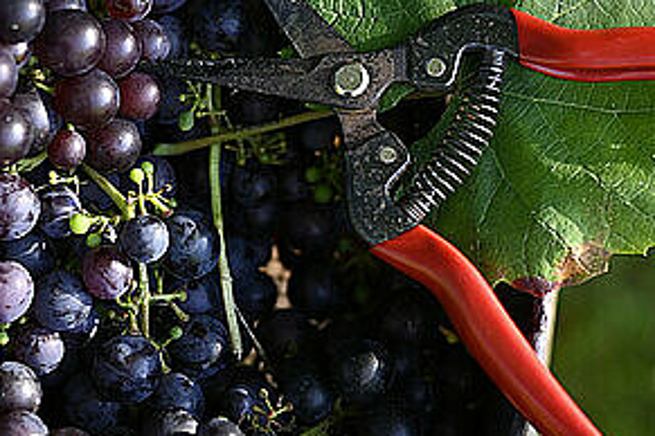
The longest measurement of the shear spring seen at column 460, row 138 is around 0.050 metres.
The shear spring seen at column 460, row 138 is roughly 0.011 metres across.
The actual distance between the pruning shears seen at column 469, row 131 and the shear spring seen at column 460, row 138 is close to 0.003 metres.
